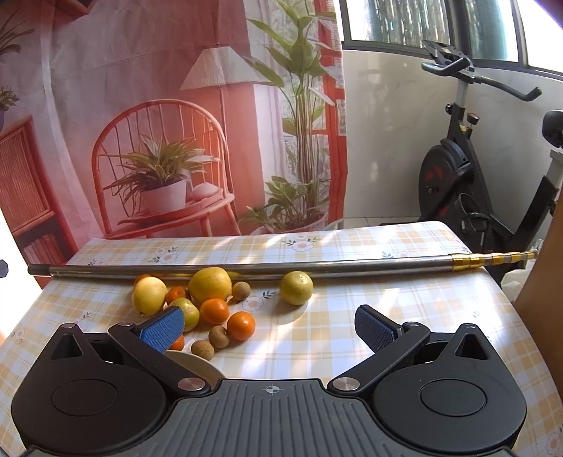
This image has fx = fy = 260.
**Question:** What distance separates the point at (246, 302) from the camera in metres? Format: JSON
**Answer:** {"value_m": 0.382}

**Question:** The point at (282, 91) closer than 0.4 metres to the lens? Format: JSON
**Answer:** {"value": false}

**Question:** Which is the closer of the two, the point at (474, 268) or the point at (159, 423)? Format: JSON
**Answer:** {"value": "point at (159, 423)"}

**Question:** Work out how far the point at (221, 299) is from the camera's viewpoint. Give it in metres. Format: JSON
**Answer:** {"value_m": 0.351}

